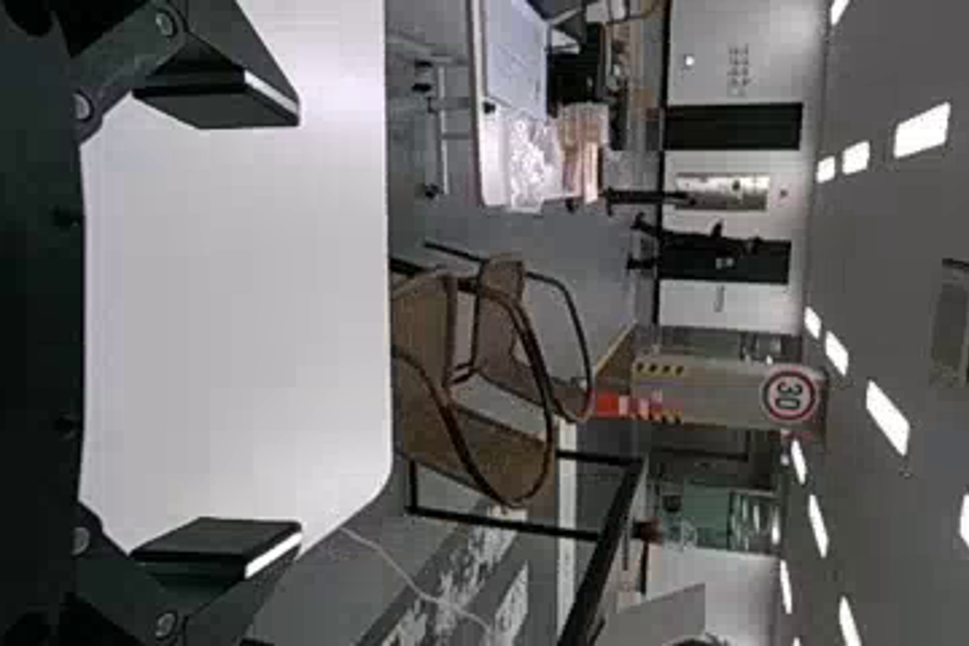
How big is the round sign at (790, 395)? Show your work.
Actual size ≈ 41.9 cm
Endpoints: (763, 395), (816, 395)
Apparent size = 816 − 763 = 53 px
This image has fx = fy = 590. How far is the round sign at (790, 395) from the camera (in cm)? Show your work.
Distance from the camera = focal length × actual size / apparent size = 590 × 41.9 / 53 = 466.4 cm
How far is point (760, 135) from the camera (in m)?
8.597
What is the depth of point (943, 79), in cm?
422.5
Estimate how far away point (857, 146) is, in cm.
658.1
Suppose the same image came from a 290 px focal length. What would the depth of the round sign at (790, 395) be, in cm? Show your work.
Distance from the camera = focal length × actual size / apparent size = 290 × 41.9 / 53 = 229.3 cm
